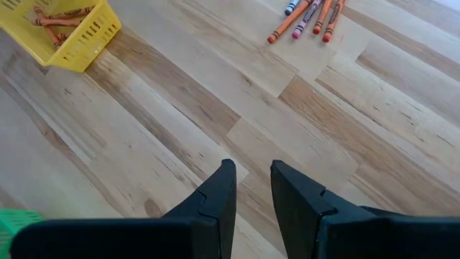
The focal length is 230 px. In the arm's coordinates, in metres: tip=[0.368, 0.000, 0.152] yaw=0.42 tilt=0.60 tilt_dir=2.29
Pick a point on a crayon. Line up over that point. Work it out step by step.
Crayon: at (299, 29)
Where the gripper would land: (273, 175)
Gap right in the picture: about 0.038 m
Gap up in the picture: about 0.177 m
Picture right, in the arm's axes = (cos(yaw), sin(yaw)) = (cos(0.42), sin(0.42)) = (0.913, 0.408)
Picture up, in the arm's axes = (-sin(yaw), cos(yaw)) = (-0.408, 0.913)
Move = gap right * picture right + gap up * picture up = 0.038 * (0.913, 0.408) + 0.177 * (-0.408, 0.913) = (-0.038, 0.177) m
New position = tip + move = (0.368, 0.000) + (-0.038, 0.177) = (0.330, 0.177) m
Distance to move = sqrt((-0.038)^2 + 0.177^2) = 0.181 m
Lined up before moving (within 0.02 m)? 0.181 >= 0.02, so no
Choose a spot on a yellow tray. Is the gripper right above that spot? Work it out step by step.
Yellow tray: at (95, 32)
Where the gripper would land: (273, 175)
Gap right in the picture: about -0.219 m
Gap up in the picture: about 0.182 m
Picture right, in the arm's axes = (cos(yaw), sin(yaw)) = (cos(0.42), sin(0.42)) = (0.913, 0.408)
Picture up, in the arm's axes = (-sin(yaw), cos(yaw)) = (-0.408, 0.913)
Move = gap right * picture right + gap up * picture up = -0.219 * (0.913, 0.408) + 0.182 * (-0.408, 0.913) = (-0.274, 0.077) m
New position = tip + move = (0.368, 0.000) + (-0.274, 0.077) = (0.094, 0.077) m
Distance to move = sqrt((-0.274)^2 + 0.077^2) = 0.285 m
Lined up (within 0.02 m)? 0.285 >= 0.02, so no
